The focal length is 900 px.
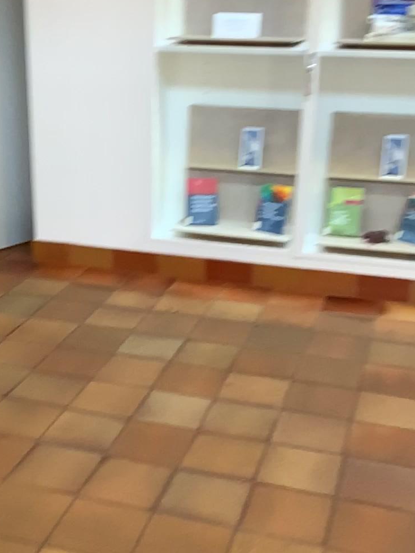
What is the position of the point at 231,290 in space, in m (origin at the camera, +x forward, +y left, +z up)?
(4.33, -0.11, -0.07)

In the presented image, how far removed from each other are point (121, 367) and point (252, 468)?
85cm

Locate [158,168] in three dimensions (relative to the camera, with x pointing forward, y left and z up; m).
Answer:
(4.82, 0.26, 0.58)

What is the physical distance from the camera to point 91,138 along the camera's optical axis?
4.54 meters

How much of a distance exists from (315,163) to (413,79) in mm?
618

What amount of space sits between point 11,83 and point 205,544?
3.04 metres

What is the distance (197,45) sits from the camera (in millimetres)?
4392

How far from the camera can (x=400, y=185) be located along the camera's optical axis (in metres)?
4.57

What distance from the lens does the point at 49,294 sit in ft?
13.8

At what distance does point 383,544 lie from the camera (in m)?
2.57

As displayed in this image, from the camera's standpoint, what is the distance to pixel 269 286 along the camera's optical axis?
14.3ft

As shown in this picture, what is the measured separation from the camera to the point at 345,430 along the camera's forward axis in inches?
125

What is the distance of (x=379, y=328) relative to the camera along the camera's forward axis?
4009mm

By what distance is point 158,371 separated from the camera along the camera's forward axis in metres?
3.53

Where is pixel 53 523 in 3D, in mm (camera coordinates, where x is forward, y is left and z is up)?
(2566, 443, -712)
